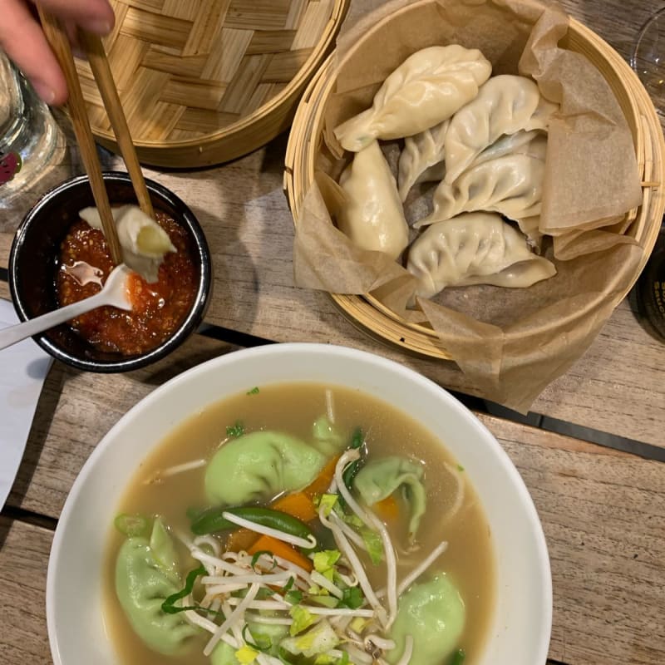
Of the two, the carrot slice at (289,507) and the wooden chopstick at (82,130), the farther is the carrot slice.
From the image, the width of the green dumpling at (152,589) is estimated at 1.1 inches.
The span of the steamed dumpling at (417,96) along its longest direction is 3.0 inches.
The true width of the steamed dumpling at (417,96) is 1.2 inches.
